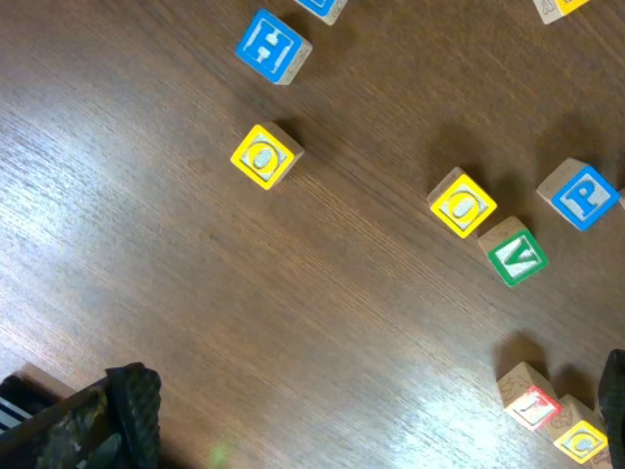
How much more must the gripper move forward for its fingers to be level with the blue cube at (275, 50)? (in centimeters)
19.4 centimeters.

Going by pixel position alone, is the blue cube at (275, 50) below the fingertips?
No.

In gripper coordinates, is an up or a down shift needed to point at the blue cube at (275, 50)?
Up.

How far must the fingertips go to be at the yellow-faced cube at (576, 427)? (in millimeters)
282 millimeters.

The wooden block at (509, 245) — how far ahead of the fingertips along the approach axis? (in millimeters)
166 millimeters.

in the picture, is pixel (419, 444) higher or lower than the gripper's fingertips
Lower.

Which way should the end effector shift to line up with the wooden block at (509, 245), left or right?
Right.

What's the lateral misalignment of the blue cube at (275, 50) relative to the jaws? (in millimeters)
Left: 52 millimeters.

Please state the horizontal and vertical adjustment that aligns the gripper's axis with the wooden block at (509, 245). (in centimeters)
Right: 9.1 centimeters, then down: 5.1 centimeters.

